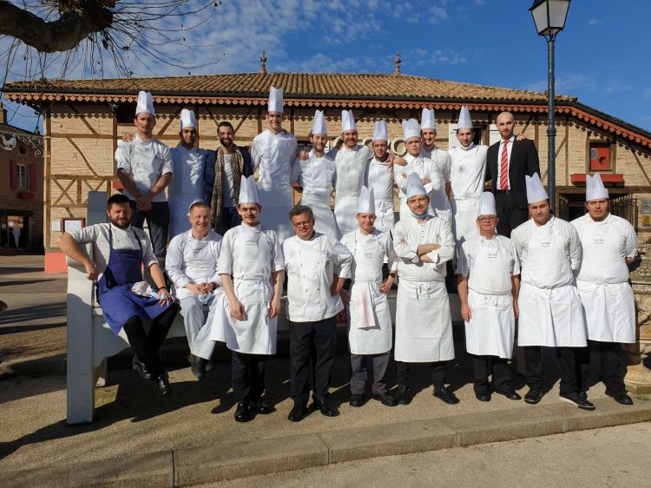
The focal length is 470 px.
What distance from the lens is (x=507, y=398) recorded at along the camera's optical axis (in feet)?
14.2

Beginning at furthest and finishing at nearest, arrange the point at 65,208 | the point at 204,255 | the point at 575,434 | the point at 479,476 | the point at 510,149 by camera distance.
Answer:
the point at 65,208, the point at 510,149, the point at 204,255, the point at 575,434, the point at 479,476

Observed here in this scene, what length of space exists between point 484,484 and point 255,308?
2.07m

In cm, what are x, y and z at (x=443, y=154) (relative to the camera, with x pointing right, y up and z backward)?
(143, 109, -563)

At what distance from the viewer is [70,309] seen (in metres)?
3.69

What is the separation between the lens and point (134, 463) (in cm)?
297

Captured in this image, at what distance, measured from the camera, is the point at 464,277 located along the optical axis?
445cm

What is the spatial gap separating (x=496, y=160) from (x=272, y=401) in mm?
3714

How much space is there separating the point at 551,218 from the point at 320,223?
257 centimetres

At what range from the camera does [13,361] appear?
5.02m

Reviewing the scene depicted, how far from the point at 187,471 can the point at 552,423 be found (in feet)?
9.08

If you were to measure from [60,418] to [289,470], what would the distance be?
2.12 m

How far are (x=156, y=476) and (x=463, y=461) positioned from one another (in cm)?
203

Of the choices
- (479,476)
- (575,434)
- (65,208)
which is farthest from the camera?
(65,208)

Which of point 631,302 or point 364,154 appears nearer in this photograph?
point 631,302

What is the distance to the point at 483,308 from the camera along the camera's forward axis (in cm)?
427

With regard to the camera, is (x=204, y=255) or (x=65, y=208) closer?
(x=204, y=255)

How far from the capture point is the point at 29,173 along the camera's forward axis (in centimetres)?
3353

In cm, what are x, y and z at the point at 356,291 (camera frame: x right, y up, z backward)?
(27, -42, -415)

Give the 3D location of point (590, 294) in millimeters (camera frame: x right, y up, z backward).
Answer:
(2459, -471, -4320)

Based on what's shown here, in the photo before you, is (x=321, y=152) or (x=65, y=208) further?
(x=65, y=208)

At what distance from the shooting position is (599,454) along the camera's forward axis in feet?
10.9

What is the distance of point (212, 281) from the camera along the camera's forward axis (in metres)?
4.20
